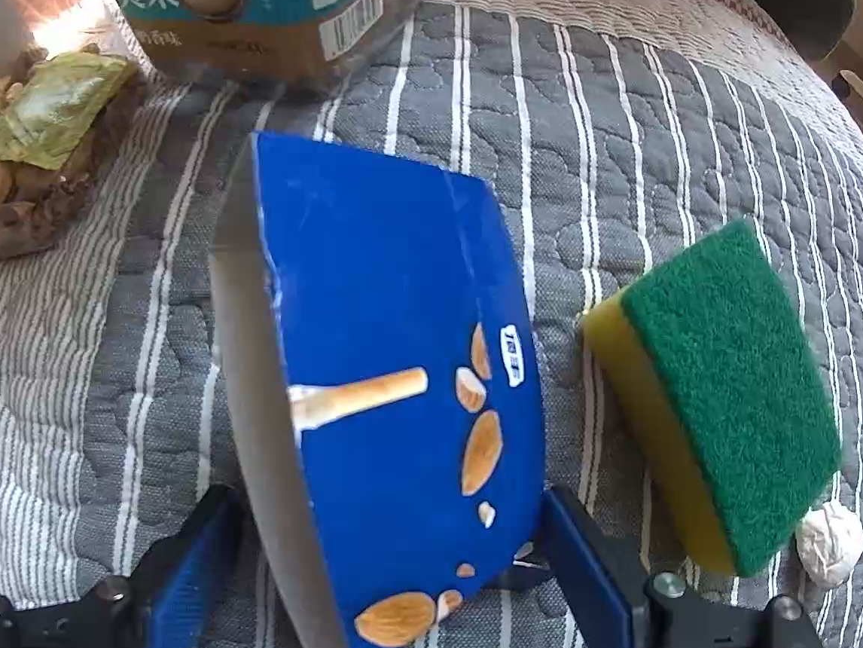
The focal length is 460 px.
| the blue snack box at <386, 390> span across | 7 centimetres |
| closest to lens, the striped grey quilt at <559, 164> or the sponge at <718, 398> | the sponge |
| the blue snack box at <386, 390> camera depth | 8 centimetres |
